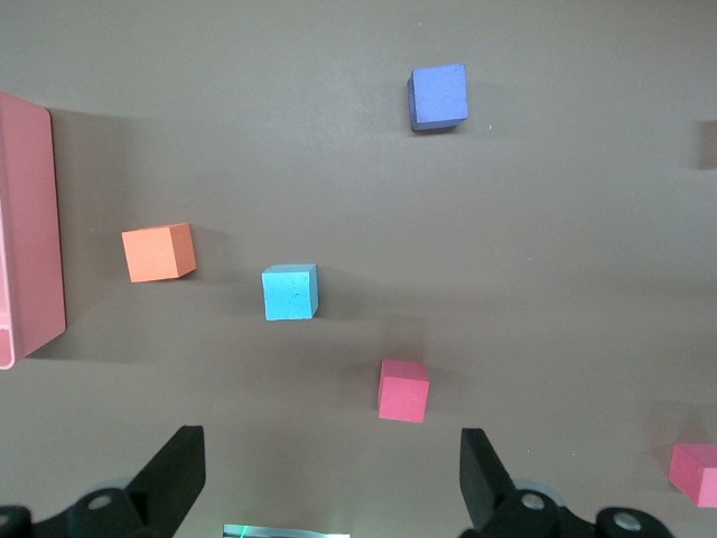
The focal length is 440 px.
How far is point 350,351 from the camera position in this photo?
0.609 metres

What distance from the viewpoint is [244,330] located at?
605 mm

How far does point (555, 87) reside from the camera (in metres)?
0.538

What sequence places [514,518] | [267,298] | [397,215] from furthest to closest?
[397,215]
[267,298]
[514,518]

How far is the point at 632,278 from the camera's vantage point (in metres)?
0.584

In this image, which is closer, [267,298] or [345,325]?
[267,298]

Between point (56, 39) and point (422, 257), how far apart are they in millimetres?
533

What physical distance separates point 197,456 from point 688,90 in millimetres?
671

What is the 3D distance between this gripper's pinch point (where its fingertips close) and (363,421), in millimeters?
490

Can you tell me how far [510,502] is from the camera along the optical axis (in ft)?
0.347

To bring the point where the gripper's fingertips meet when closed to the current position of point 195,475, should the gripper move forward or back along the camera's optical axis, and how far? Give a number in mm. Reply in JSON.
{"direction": "back", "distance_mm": 20}

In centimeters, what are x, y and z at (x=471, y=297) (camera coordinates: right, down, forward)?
(14.9, 3.2, 59.2)

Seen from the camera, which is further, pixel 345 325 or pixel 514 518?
pixel 345 325

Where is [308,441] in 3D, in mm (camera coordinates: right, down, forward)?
(-78, 245, 636)

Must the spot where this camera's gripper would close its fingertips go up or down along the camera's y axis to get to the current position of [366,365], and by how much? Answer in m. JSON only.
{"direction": "down", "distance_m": 0.067}

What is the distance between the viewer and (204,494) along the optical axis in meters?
0.655

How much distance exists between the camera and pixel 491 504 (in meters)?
0.114

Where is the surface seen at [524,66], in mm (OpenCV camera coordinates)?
(202, -256, 533)

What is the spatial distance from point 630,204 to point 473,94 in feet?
0.827

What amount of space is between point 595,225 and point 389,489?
478mm

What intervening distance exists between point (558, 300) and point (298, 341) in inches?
14.25

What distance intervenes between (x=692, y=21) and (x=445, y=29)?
0.976 feet

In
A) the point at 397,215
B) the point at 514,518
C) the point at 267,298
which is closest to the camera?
the point at 514,518

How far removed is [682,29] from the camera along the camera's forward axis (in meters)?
0.524

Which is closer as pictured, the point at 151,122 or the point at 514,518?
the point at 514,518

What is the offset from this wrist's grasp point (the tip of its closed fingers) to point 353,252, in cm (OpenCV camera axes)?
(-0.1, -9.1, 41.7)

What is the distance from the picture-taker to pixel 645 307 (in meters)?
0.592
